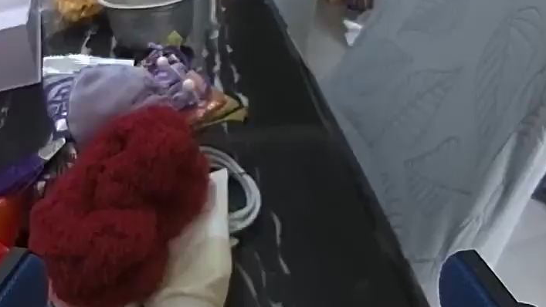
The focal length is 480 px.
From the image, the width of the red fuzzy scrunchie seen at (106, 224) is estimated at 6.0 cm.
